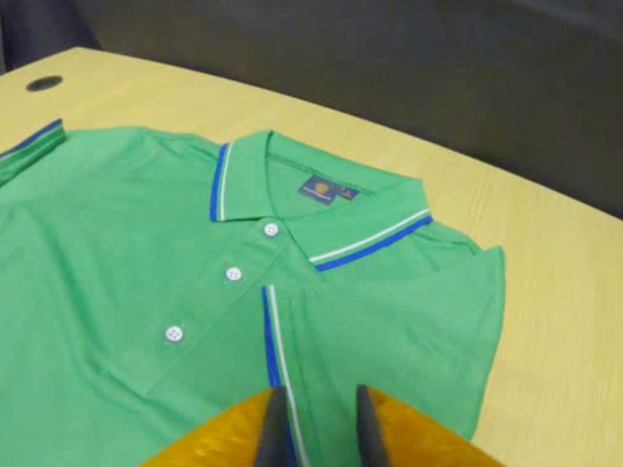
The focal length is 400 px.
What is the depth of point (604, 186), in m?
0.350
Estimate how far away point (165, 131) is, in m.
0.355
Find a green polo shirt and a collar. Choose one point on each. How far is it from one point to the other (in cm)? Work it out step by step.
Green polo shirt: at (161, 270), depth ≈ 22.2 cm
Collar: at (341, 232), depth ≈ 27.2 cm
Gap across the image ≈ 11.0 cm
Depth gap = 27.2 − 22.2 = 5.0 cm
Distance = √(gap across the image² + depth gap²) = √(11.0² + 5.0²) = 12.1 cm
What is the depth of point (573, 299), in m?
0.250
